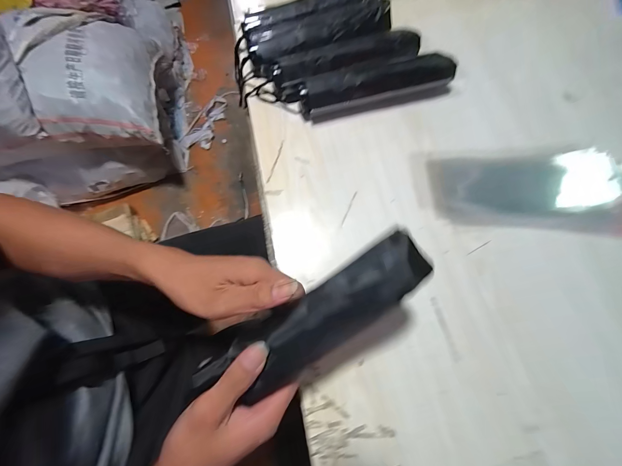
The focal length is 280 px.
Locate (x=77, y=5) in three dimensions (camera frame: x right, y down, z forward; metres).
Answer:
(-0.779, -0.763, 0.926)

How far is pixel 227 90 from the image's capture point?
139.6cm

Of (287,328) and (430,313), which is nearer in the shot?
(287,328)

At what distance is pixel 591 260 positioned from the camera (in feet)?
1.18

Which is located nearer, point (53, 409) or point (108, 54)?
point (53, 409)

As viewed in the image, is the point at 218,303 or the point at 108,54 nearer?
the point at 218,303

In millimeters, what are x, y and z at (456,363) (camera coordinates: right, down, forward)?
(172, 155, 327)

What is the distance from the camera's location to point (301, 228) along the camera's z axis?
15.18 inches

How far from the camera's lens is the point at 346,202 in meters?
0.39

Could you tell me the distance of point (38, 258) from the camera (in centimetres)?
28.0

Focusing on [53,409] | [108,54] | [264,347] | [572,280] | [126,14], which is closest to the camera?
[264,347]

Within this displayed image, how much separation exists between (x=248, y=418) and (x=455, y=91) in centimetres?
52.6

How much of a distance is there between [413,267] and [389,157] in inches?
9.06

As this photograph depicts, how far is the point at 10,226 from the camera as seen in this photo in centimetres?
27.2

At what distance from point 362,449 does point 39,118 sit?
1.17 m

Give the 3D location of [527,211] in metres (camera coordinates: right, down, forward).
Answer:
(0.294, -0.029, 0.377)

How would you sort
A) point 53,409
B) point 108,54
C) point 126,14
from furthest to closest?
point 126,14
point 108,54
point 53,409

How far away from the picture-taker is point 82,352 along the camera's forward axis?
326mm

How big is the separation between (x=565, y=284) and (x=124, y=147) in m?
1.28

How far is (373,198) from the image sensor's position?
39.1 centimetres

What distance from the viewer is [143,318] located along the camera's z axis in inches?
16.33

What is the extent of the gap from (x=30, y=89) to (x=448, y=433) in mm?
1263

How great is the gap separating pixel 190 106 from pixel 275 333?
4.761 feet
